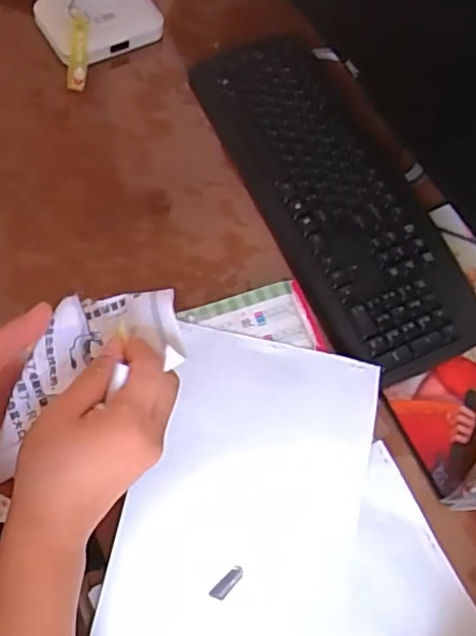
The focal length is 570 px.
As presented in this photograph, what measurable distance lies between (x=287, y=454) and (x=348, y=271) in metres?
0.203

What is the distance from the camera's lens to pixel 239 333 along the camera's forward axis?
0.569m

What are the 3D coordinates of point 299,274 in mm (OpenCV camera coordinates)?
(65, -46, 607)

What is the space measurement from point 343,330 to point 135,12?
48.6 cm

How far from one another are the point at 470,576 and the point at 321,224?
37.2 cm

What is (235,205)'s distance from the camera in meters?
0.645

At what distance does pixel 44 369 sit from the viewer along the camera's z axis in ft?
1.118

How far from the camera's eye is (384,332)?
582 mm

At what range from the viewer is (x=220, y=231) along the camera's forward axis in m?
0.632

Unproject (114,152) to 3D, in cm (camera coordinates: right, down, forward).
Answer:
(-14.4, -19.3, 65.9)

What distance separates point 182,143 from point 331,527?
0.452 metres

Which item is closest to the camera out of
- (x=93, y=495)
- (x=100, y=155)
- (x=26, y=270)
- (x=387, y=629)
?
(x=93, y=495)

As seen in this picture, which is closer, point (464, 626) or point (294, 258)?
point (464, 626)

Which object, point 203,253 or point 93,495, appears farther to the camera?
point 203,253

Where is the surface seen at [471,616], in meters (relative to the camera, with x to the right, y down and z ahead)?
(0.207, 0.265, 0.515)

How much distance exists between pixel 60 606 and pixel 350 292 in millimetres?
409

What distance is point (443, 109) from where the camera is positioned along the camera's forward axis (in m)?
0.982

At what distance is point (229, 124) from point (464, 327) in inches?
13.86

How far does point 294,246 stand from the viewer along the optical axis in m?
0.620

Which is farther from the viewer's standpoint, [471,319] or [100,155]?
[100,155]

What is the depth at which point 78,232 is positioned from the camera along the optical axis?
2.009ft

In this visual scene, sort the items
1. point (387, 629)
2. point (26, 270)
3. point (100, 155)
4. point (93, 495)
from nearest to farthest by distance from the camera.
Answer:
1. point (93, 495)
2. point (387, 629)
3. point (26, 270)
4. point (100, 155)

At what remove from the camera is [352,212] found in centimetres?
63.1
